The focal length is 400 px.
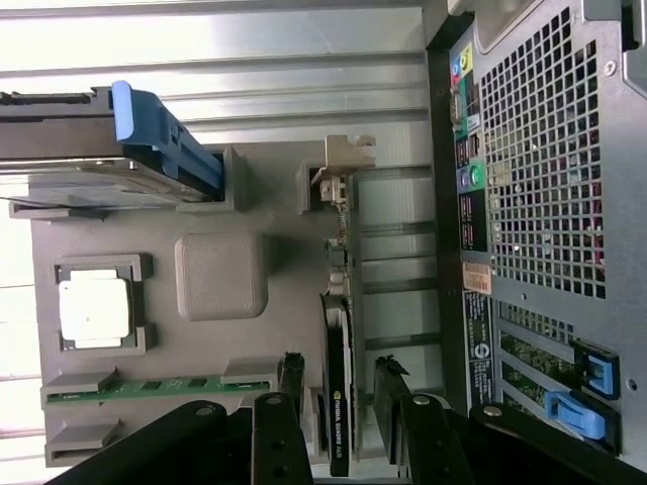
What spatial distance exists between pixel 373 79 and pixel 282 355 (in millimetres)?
202

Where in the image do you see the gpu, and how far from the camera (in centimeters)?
(338, 333), 19.8 centimeters

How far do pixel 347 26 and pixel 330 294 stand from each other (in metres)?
0.187

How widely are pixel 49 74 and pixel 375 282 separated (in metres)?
0.264

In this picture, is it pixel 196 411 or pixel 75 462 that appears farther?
pixel 75 462

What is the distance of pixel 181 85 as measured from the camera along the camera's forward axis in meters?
0.270

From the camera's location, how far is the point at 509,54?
19.1 centimetres

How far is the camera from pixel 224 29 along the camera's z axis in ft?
0.882

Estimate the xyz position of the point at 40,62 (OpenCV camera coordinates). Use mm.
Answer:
(-190, -125, 265)

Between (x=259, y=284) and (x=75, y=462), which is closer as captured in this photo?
(x=259, y=284)

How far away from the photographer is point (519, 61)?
183 mm

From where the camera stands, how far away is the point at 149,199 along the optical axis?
215 millimetres

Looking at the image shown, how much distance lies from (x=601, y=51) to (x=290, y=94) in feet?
0.610

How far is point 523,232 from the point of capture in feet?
0.625

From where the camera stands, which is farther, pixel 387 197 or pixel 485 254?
pixel 387 197

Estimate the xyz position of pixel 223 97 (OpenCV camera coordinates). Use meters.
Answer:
(-0.068, -0.103, 0.271)

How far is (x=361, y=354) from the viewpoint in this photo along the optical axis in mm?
278

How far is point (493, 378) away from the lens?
0.887ft
